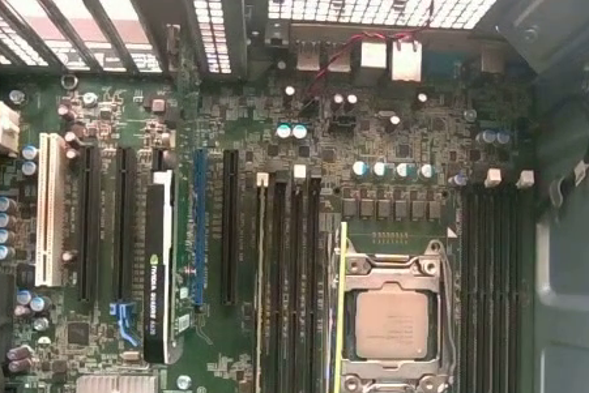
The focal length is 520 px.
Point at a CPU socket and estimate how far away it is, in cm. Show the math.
Location: (393, 306)
Edges: (343, 324), (441, 325)
Apparent span = √((441 - 343)² + (325 - 324)²) = 98 px
Actual span ≈ 5.9 cm
Distance = focal length · actual span / apparent span = 520 · 5.9 / 98 = 31.3 cm
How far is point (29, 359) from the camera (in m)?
0.297
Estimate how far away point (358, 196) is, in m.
0.312
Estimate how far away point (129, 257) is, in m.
0.299
